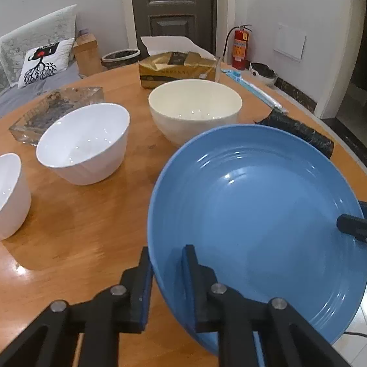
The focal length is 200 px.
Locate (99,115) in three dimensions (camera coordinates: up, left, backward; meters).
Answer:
(0.095, 0.112, -0.242)

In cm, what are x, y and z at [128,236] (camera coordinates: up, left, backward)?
(-5.3, 5.5, -18.9)

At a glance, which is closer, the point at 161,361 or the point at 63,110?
the point at 161,361

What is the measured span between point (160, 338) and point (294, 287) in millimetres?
118

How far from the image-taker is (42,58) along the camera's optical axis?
873mm

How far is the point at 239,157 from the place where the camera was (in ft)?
0.596

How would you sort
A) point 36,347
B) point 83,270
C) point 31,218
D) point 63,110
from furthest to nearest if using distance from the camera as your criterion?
1. point 63,110
2. point 31,218
3. point 83,270
4. point 36,347

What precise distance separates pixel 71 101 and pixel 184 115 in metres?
0.258

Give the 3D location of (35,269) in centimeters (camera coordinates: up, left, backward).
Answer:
(-9.1, 15.9, -15.6)

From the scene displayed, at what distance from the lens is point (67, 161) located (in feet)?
0.759

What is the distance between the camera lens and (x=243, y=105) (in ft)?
1.161

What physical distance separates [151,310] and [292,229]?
0.142 metres

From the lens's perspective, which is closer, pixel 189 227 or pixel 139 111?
pixel 189 227

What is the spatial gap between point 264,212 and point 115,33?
178.2 cm

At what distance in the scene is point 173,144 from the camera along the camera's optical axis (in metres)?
0.274

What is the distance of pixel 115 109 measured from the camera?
0.233 metres

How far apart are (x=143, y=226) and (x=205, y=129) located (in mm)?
122

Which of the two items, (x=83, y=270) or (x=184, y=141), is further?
(x=184, y=141)

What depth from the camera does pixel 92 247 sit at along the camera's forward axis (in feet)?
0.587

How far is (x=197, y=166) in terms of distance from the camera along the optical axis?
0.543 ft

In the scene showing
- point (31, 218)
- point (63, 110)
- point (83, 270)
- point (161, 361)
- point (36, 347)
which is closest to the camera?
point (36, 347)

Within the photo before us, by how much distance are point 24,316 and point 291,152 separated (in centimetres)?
32.8

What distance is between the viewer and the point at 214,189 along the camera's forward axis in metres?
0.167
